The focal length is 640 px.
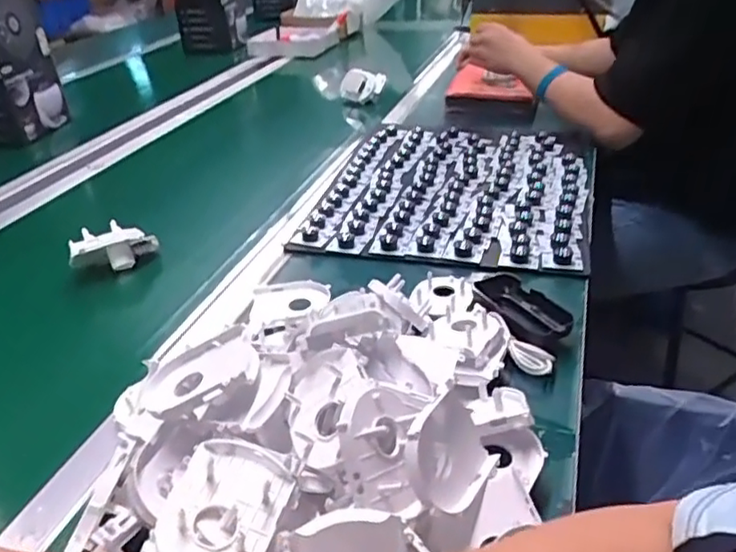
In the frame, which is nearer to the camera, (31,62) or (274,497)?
(274,497)

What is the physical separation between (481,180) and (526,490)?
55.5 centimetres

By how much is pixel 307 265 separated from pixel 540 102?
52.7 centimetres

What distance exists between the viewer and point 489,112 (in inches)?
44.43

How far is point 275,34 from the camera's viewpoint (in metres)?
1.722

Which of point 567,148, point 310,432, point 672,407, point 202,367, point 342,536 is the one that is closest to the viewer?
point 342,536

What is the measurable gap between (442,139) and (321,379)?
0.652 meters

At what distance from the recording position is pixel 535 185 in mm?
851

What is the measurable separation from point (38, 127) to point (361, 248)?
75.5 centimetres

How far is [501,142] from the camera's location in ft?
3.300

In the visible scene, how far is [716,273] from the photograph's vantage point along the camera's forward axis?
1121mm

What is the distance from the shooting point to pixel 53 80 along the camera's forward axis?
1166 millimetres

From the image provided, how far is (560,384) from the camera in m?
0.557

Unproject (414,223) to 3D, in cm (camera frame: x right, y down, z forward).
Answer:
(5.8, -6.6, 80.6)

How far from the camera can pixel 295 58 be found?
1.542 meters

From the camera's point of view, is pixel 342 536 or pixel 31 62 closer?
pixel 342 536

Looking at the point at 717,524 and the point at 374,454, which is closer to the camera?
the point at 717,524

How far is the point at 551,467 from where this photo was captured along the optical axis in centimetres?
48.1

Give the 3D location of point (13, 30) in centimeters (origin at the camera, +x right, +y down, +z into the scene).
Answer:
(-59.7, -41.2, 107.7)

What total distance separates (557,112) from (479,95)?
0.555 feet

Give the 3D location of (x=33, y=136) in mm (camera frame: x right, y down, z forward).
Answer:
(-609, -253, 1164)

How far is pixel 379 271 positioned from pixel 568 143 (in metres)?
0.422

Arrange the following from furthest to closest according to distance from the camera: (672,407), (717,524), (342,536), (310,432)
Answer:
(672,407), (310,432), (342,536), (717,524)
